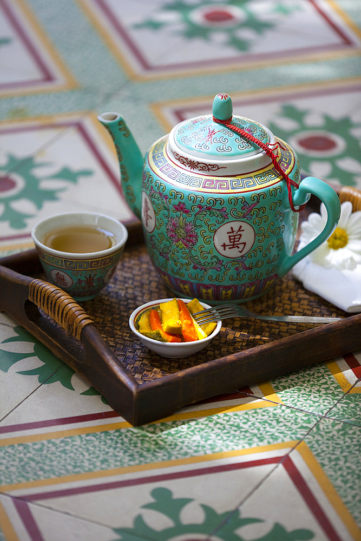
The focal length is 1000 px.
In reality, the teacup at (86, 255) is seventy-four millimetres wide.
The true width of the turquoise teapot at (218, 204) is one hundred ninety-five millimetres.
The distance between the lens and the teapot lid at (219, 142) is seven hundred eighty-nine millimetres.
Width-wise, the teapot lid at (219, 142) comes in at eighty-one millimetres.
